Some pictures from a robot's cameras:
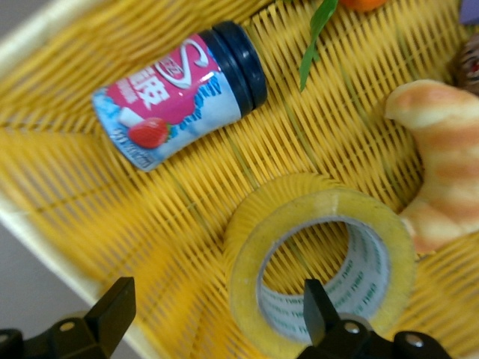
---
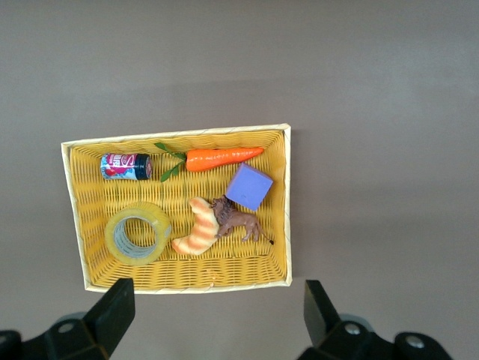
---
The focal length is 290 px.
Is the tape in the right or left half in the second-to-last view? right
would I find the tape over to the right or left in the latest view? left
